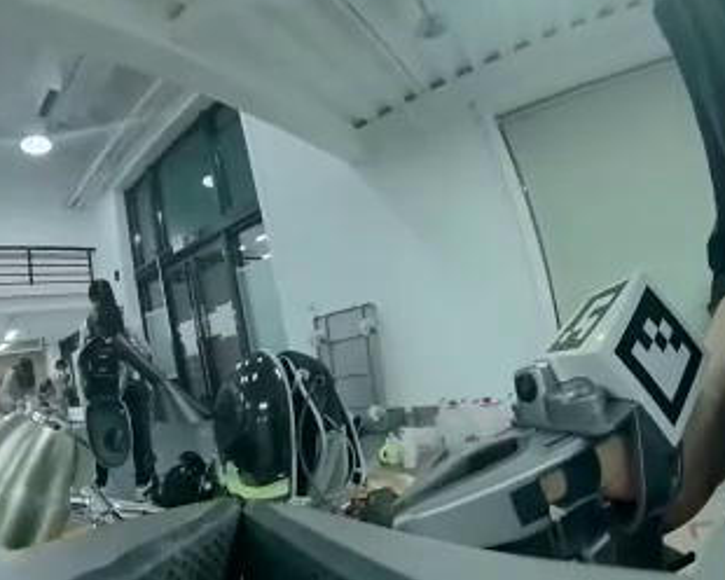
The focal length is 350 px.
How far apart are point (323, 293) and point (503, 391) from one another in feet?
5.67

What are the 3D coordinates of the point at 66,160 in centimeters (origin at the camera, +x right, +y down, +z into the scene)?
(-439.5, -225.7, 411.8)

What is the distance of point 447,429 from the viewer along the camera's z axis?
2778 millimetres

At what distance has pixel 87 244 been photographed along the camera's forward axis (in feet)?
15.91

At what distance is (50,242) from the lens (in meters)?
4.26

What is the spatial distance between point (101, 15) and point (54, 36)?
224mm

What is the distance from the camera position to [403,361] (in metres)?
3.02

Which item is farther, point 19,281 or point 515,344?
point 19,281

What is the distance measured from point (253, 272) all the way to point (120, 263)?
2.63 metres

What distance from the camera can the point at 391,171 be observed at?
3072 millimetres

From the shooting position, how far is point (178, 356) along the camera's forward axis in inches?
175.85

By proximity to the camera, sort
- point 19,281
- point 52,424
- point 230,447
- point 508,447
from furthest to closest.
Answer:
point 19,281
point 230,447
point 508,447
point 52,424

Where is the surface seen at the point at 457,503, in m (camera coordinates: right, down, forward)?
(0.048, 0.093, 0.149)

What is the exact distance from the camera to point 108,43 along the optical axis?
1.15m

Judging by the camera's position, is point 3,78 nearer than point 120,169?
Yes

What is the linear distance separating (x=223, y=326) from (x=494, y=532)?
175.60 inches

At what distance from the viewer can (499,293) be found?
2.77 meters

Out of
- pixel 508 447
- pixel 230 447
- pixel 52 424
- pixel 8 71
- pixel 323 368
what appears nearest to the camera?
pixel 52 424

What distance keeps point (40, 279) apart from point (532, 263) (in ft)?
20.91

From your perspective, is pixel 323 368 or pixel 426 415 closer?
pixel 323 368

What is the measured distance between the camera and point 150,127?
3.99 m

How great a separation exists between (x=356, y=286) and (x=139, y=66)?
234.0 cm

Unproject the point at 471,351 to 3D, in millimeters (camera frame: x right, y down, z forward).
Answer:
(855, 463, 2830)
